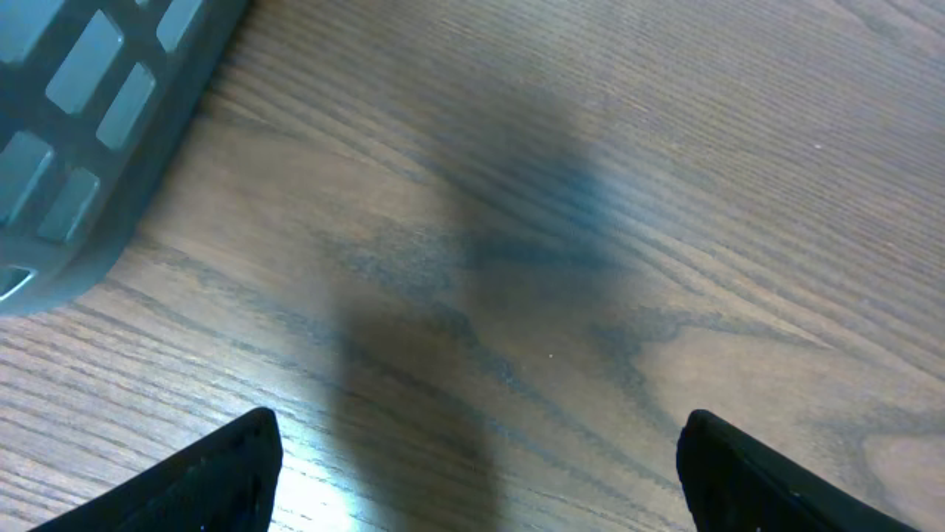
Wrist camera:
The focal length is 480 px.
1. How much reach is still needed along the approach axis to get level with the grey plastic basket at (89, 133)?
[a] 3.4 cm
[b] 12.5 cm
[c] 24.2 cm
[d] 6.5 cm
d
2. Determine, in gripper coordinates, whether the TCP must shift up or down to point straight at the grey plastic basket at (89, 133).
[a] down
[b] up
b
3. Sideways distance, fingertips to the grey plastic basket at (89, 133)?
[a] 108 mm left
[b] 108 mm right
a
